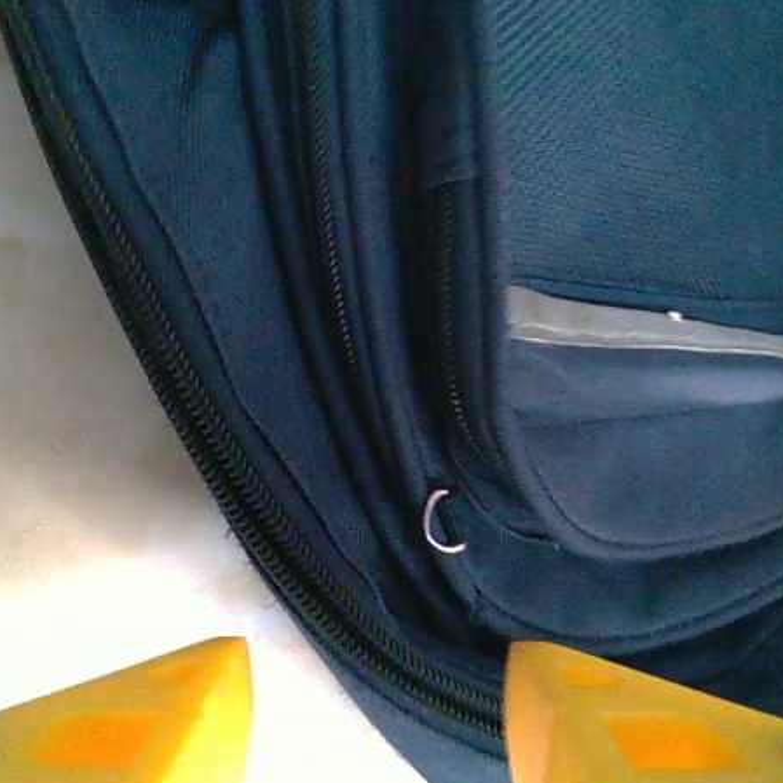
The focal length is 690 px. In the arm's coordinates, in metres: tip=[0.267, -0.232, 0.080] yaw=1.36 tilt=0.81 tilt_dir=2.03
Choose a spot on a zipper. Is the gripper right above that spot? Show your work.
Zipper: at (278, 548)
Where the gripper would land: (184, 588)
Error right in the picture: about 0.006 m
Error up in the picture: about 0.011 m
Picture right, in the arm's axes = (cos(yaw), sin(yaw)) = (cos(1.36), sin(1.36)) = (0.209, 0.978)
Picture up, in the arm's axes = (-sin(yaw), cos(yaw)) = (-0.978, 0.209)
Move = error right * picture right + error up * picture up = 0.006 * (0.209, 0.978) + 0.011 * (-0.978, 0.209) = (-0.010, 0.008) m
Goal = tip + move = (0.267, -0.232) + (-0.010, 0.008) = (0.257, -0.224) m
Length of the move = sqrt((-0.010)^2 + 0.008^2) = 0.013 m
Lined up (within 0.02 m)? 0.013 < 0.02, so yes
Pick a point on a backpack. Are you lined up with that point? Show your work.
Backpack: at (527, 306)
Where the gripper would land: (184, 588)
Error right in the picture: about 0.041 m
Error up in the picture: about 0.056 m
Picture right, in the arm's axes = (cos(yaw), sin(yaw)) = (cos(1.36), sin(1.36)) = (0.209, 0.978)
Picture up, in the arm's axes = (-sin(yaw), cos(yaw)) = (-0.978, 0.209)
Move = error right * picture right + error up * picture up = 0.041 * (0.209, 0.978) + 0.056 * (-0.978, 0.209) = (-0.046, 0.052) m
Goal = tip + move = (0.267, -0.232) + (-0.046, 0.052) = (0.221, -0.180) m
Length of the move = sqrt((-0.046)^2 + 0.052^2) = 0.069 m
Lined up (within 0.02 m)? 0.069 >= 0.02, so no
